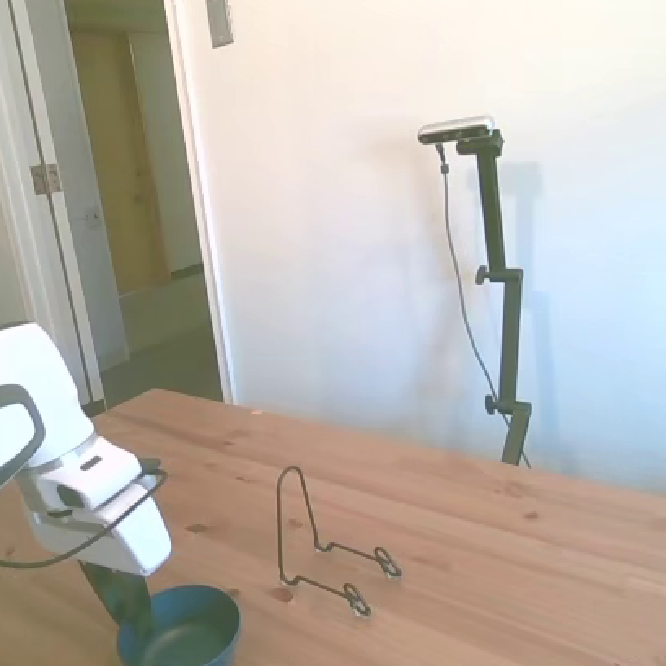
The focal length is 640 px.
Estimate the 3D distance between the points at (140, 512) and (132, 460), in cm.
4.8
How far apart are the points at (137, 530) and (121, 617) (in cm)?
16.5
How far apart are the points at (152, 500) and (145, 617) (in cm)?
15.3
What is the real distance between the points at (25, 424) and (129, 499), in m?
0.117
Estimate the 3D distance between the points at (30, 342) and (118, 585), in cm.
26.0
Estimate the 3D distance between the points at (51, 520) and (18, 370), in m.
0.192
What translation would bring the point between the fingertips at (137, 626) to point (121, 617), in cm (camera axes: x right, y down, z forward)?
-1.7, -0.8, 0.1
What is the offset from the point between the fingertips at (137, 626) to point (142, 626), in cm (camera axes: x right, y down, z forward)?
0.9, -1.0, -2.1
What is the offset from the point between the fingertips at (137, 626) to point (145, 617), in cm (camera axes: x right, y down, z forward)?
1.1, -1.7, -1.8
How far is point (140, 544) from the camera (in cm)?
57.4
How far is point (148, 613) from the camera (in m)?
0.660
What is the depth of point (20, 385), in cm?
56.0
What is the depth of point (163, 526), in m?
0.595
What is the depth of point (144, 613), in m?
0.655
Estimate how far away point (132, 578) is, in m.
0.641
